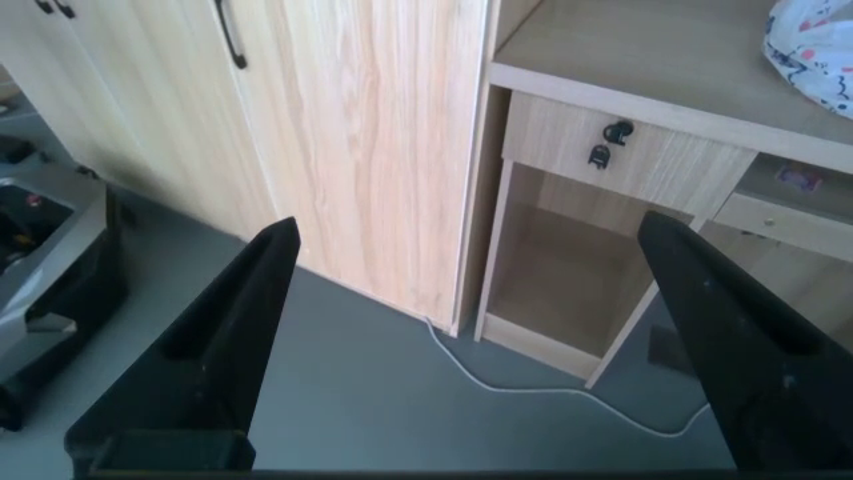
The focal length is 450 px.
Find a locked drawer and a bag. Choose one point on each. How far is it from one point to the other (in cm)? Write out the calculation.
Locked drawer: pixel (673, 168), depth ≈ 55.0 cm
Bag: pixel (809, 28), depth ≈ 48.4 cm
Difference in the image plane ≈ 17.7 cm
Depth difference = 55.0 - 48.4 = 6.6 cm
Straight-line distance = √(difference in the image plane² + depth difference²) = √(17.7² + 6.6²) = 18.9 cm
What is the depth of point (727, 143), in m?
0.50
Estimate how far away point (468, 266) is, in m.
0.85
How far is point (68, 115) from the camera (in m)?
1.09
